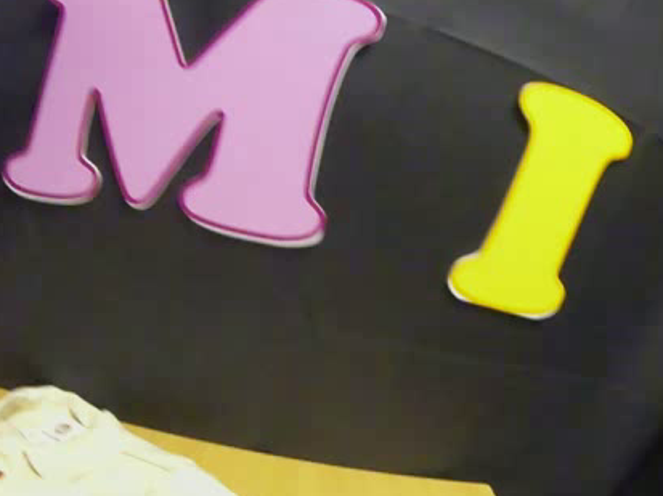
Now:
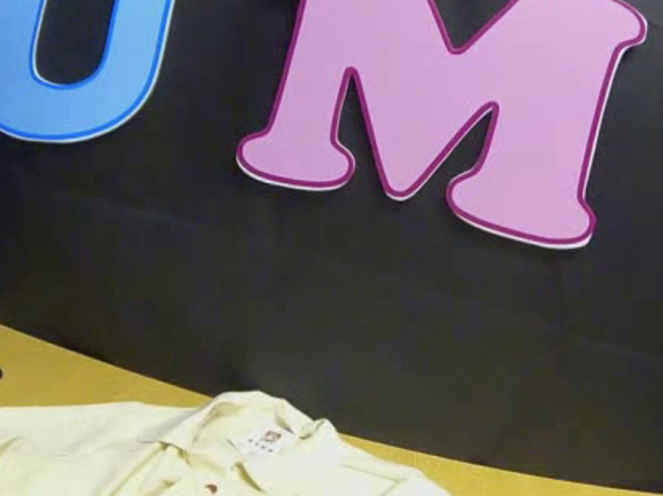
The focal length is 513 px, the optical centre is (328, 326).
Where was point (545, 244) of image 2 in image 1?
[276, 242]
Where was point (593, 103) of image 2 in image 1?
[318, 103]
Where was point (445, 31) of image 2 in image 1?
[179, 46]
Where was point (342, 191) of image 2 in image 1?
[91, 203]
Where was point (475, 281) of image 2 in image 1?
[216, 279]
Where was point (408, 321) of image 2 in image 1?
[161, 319]
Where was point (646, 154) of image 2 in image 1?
[382, 147]
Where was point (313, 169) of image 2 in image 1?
[65, 183]
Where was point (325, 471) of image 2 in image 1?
[106, 459]
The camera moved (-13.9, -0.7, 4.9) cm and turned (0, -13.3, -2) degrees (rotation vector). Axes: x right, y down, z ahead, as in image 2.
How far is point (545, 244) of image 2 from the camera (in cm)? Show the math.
Same point in image 1: (276, 242)
Lens distortion: too large to triangulate
Estimated depth ~ 46.2 cm
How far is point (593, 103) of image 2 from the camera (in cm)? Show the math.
Same point in image 1: (318, 103)
Lens distortion: too large to triangulate
Estimated depth ~ 38.9 cm
